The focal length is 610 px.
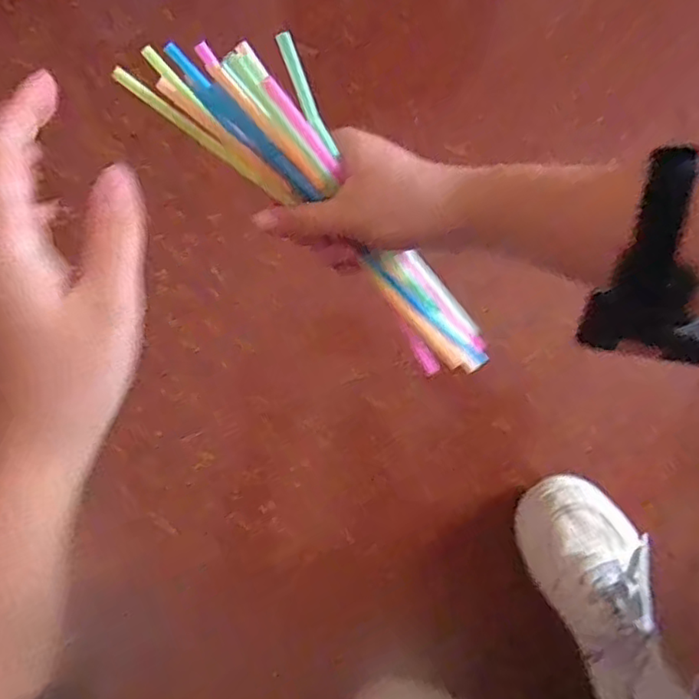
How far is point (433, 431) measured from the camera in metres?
0.633

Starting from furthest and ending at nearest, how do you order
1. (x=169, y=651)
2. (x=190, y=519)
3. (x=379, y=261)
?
(x=190, y=519)
(x=169, y=651)
(x=379, y=261)

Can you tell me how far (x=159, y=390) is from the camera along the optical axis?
60.1 cm

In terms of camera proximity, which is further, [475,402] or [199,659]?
[475,402]

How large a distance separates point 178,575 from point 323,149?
1.366 feet

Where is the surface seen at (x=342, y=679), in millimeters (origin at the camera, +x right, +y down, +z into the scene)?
(-7, 313, 576)

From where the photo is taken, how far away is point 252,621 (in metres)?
0.572

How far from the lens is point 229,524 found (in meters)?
0.594

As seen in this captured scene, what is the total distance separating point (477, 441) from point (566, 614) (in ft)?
0.585

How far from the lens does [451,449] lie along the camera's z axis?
630 mm

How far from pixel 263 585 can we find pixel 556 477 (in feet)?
0.987

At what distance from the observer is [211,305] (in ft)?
2.063

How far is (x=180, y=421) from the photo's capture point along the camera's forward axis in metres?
0.605

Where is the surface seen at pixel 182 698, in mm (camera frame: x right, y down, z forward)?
(-143, 297, 517)

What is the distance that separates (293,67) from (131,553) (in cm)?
44.3

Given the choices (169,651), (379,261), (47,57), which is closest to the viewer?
(379,261)

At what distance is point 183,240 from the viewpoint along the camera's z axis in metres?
0.628

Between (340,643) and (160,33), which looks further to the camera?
(160,33)

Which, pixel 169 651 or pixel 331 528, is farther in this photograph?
pixel 331 528

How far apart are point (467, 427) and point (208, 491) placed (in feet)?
0.884

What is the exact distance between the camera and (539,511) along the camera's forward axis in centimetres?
56.8

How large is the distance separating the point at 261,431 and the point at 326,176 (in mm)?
346

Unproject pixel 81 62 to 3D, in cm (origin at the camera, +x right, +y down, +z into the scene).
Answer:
(-30.4, -32.6, 69.0)
